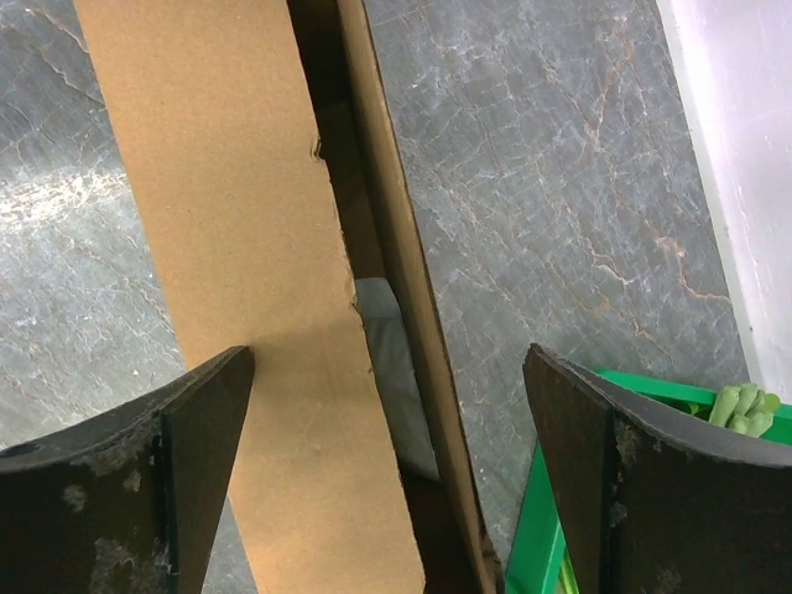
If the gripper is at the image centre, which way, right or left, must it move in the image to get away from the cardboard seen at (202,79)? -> right
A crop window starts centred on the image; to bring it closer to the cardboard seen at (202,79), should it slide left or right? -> left
